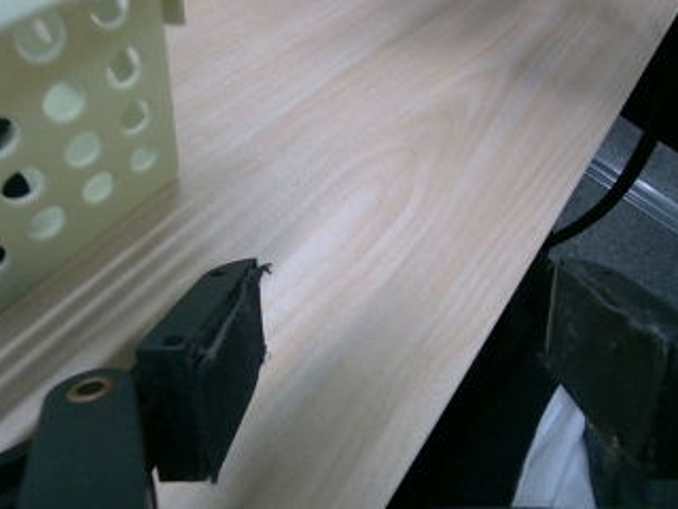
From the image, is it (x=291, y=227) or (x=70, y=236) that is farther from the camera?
(x=291, y=227)

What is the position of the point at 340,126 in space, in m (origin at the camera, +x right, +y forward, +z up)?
(0.001, 0.185, 0.051)

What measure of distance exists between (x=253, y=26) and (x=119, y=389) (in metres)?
0.183

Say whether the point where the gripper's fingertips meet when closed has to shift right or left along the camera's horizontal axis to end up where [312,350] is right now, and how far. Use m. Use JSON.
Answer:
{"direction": "left", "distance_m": 0.025}

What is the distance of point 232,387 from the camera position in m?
0.081

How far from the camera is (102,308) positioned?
0.133 m

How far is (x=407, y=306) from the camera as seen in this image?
0.151 metres

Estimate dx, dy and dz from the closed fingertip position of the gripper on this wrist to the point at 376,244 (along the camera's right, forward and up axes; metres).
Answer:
(-0.004, 0.049, 0.011)

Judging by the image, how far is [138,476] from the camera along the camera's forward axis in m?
0.052

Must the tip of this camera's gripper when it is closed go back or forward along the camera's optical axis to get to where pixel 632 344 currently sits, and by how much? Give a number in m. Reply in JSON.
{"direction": "back", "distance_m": 0.044}

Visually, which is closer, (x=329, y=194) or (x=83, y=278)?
(x=83, y=278)

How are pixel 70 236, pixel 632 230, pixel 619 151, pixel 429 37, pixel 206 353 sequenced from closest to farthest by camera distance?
pixel 206 353 < pixel 70 236 < pixel 429 37 < pixel 632 230 < pixel 619 151

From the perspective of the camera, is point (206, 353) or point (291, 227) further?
point (291, 227)

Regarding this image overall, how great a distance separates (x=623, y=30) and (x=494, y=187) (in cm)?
18.0

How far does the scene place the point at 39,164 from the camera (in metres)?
0.105

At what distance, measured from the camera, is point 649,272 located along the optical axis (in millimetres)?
1144

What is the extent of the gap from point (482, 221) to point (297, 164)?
0.074 metres

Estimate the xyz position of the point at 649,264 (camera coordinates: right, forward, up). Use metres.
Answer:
(0.822, 1.158, -0.025)

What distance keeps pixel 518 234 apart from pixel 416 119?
6.5 cm

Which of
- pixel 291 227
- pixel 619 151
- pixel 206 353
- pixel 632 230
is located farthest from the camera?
pixel 619 151

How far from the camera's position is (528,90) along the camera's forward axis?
222mm

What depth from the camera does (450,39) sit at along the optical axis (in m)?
0.230

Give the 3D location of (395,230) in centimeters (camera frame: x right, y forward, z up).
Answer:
(2.0, 16.5, 0.9)

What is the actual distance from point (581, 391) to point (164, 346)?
0.239 feet

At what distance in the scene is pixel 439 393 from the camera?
0.139m

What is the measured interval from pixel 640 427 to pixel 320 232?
0.366 ft

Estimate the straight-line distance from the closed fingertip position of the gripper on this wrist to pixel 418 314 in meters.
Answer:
0.041
